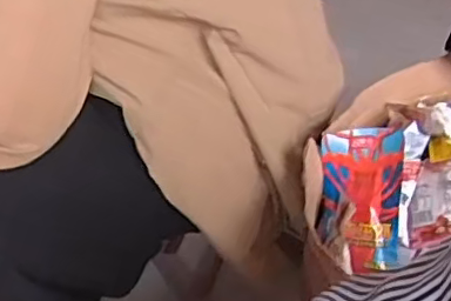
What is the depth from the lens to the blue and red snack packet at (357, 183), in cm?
78.3
